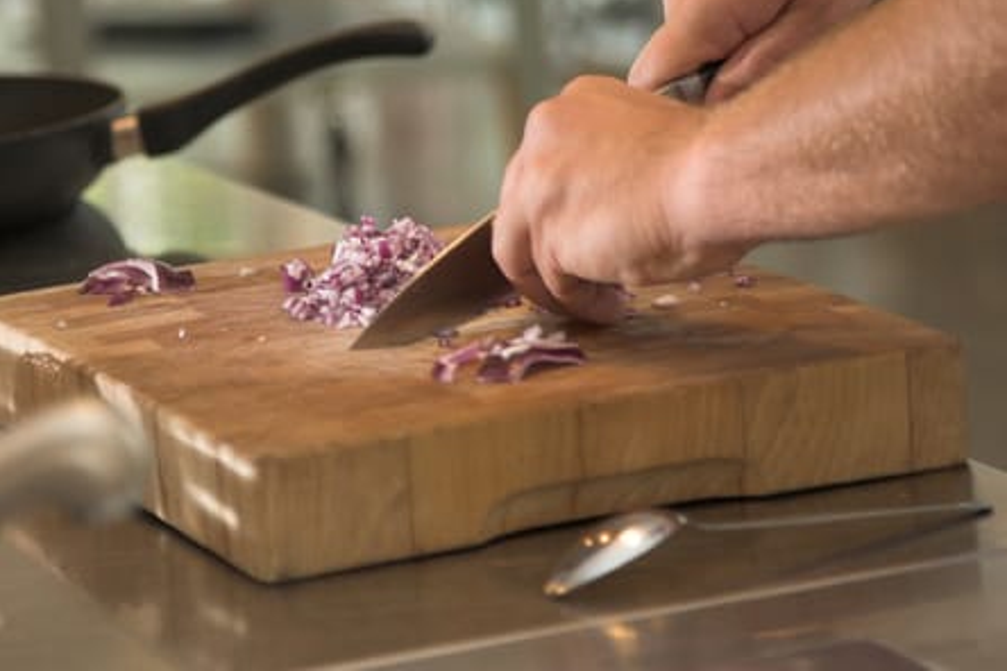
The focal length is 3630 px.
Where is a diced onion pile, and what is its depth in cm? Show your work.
Pixel: (359, 273)
Endpoints: (289, 311), (432, 232)
Size in the image = √((432 - 289)² + (311 - 232)²) = 163 px
Physical size ≈ 7.1 cm
Depth = focal length · physical size / size in the image = 3630 · 7.1 / 163 = 158.1 cm
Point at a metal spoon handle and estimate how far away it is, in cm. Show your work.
Pixel: (842, 515)
Endpoints: (686, 524), (989, 506)
Size in the image = √((989 - 686)² + (524 - 506)²) = 304 px
Physical size ≈ 11.8 cm
Depth = focal length · physical size / size in the image = 3630 · 11.8 / 304 = 140.9 cm
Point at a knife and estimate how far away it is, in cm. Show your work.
Pixel: (472, 270)
Endpoints: (350, 347), (717, 66)
Size in the image = √((717 - 350)² + (347 - 66)²) = 462 px
Physical size ≈ 19.4 cm
Depth = focal length · physical size / size in the image = 3630 · 19.4 / 462 = 152.4 cm
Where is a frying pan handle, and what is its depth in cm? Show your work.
Pixel: (273, 75)
Endpoints: (139, 132), (418, 23)
Size in the image = √((418 - 139)² + (132 - 23)²) = 300 px
Physical size ≈ 17.0 cm
Depth = focal length · physical size / size in the image = 3630 · 17.0 / 300 = 205.7 cm
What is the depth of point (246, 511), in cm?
136.0
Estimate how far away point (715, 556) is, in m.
1.37
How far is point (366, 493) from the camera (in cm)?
136.0
